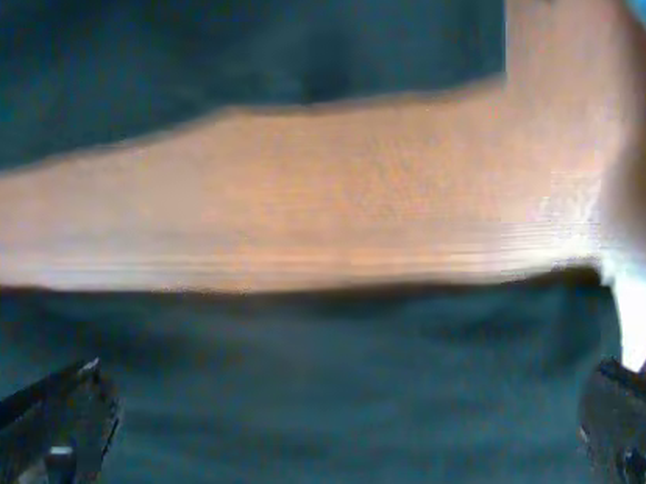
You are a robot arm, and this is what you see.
Relative to my fingertips, how far to the side is the dark fabric at (401, 391)? [centimetres] A rough figure will do.
Compared with the fingertips, the dark fabric at (401, 391) sits off to the side by 3 cm right.
From the tips of the fingers, how far forward along the approach axis is the dark fabric at (401, 391)? [centimetres] A rough figure will do.
Moving straight along its axis, the tool tip reaches the level of the dark fabric at (401, 391) after 15 cm.
